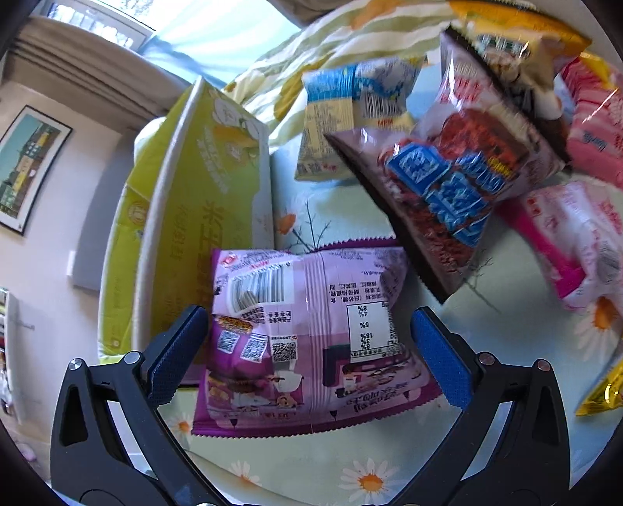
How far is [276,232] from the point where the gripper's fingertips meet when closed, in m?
0.10

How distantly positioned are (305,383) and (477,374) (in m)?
0.06

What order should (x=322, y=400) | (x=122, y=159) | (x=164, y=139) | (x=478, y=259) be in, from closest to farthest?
(x=322, y=400), (x=478, y=259), (x=164, y=139), (x=122, y=159)

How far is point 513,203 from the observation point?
0.10m

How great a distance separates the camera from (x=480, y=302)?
0.11m

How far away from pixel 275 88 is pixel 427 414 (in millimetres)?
888

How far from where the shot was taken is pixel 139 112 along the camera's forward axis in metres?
0.99

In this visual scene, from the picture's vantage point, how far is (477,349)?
9.8 centimetres

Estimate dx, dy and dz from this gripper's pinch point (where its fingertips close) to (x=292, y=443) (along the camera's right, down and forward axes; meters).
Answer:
(-0.013, 0.127, 0.008)

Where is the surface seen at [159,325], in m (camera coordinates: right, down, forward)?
(-0.069, 0.039, 0.090)

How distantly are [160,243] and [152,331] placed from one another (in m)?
0.04

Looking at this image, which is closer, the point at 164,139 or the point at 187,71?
the point at 164,139

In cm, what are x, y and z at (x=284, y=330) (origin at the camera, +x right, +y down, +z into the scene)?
(-1.0, 3.4, 8.7)

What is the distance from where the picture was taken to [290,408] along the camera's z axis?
80 mm

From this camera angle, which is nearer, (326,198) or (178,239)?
(178,239)

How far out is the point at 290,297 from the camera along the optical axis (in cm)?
9.2

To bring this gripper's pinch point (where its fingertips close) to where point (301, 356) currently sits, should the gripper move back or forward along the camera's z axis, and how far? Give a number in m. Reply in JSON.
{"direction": "back", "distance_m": 0.046}

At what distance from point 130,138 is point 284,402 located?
1655 millimetres

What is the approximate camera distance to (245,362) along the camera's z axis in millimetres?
84

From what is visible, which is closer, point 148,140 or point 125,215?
point 125,215

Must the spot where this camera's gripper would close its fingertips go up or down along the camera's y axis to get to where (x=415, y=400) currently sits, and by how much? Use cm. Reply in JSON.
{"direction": "down", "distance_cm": 3.9}

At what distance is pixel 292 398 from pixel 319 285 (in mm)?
49

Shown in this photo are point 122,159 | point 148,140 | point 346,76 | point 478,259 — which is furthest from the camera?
point 122,159

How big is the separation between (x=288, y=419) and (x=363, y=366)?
40 mm

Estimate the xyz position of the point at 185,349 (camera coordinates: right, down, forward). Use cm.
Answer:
(-4.9, 4.3, 7.9)

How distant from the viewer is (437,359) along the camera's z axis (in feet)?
0.24

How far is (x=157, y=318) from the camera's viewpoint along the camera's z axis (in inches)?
3.52
